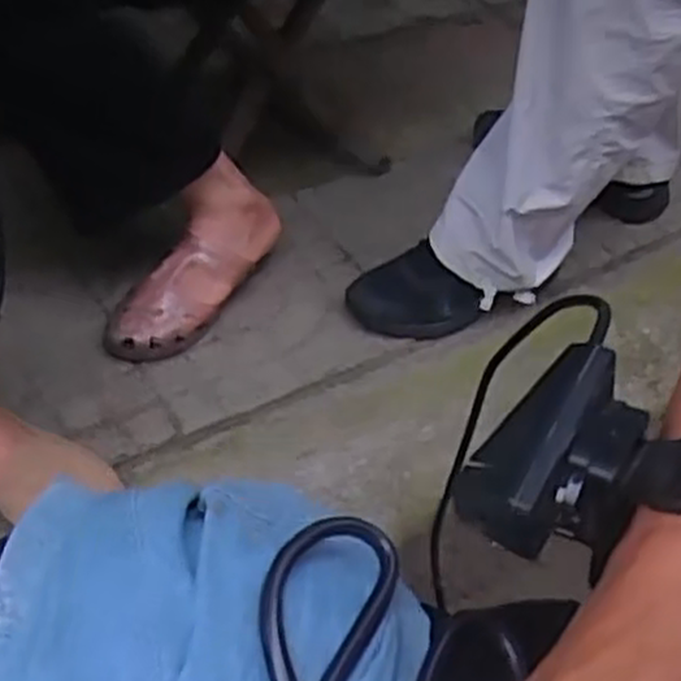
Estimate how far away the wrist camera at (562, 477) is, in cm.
29.5
